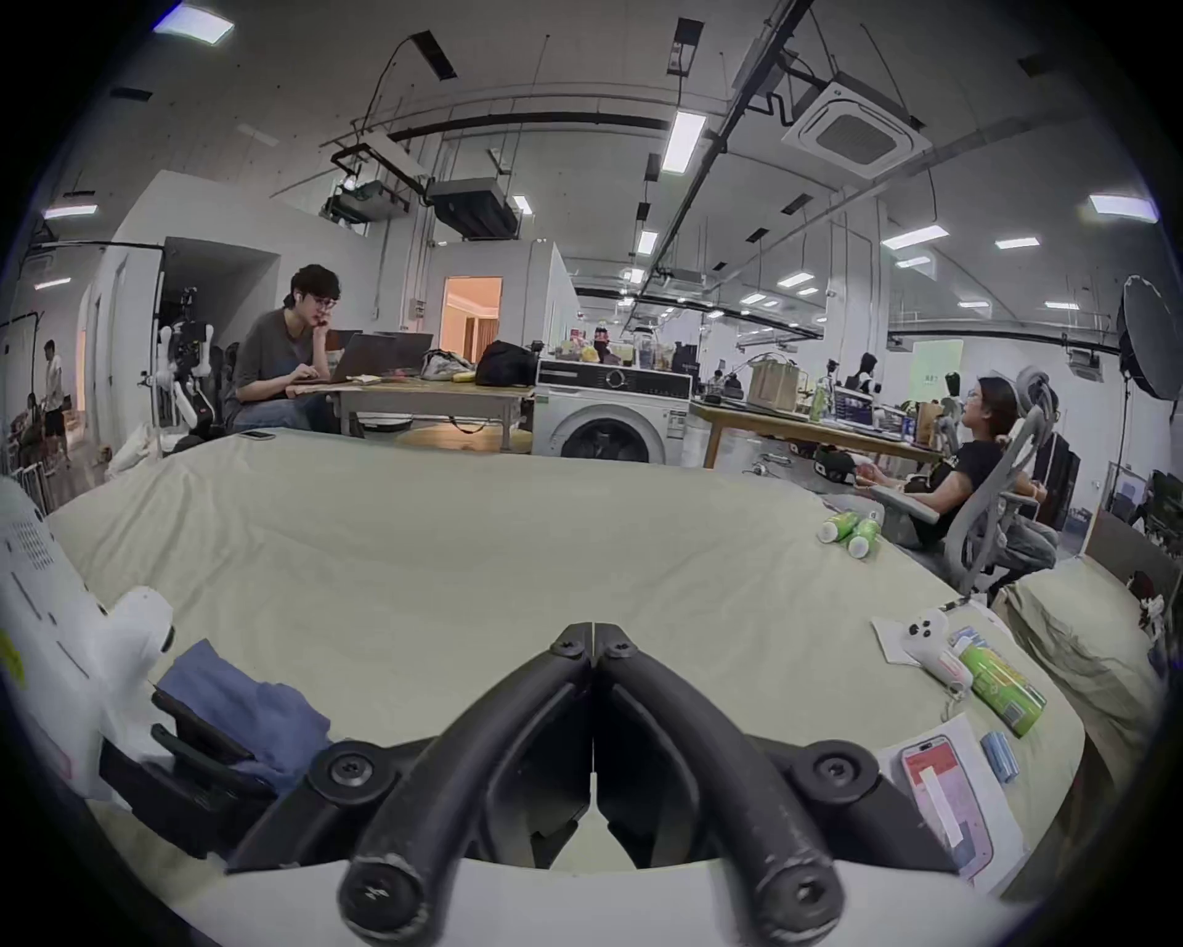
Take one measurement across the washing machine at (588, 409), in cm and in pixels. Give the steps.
Real size ≈ 57.9 cm
Opposite edges: (535, 406), (686, 417)
Size in pixels = √((686 - 535)² + (417 - 406)²) = 151 px
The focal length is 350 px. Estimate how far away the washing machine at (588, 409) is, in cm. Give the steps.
Distance from the camera = focal length · real size / size in pixels = 350 · 57.9 / 151 = 134.2 cm
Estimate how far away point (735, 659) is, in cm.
29.7
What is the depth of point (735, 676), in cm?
27.5
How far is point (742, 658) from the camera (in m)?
0.298
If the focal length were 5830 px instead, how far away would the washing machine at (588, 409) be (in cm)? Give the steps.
Distance from the camera = focal length · real size / size in pixels = 5830 · 57.9 / 151 = 2235.5 cm
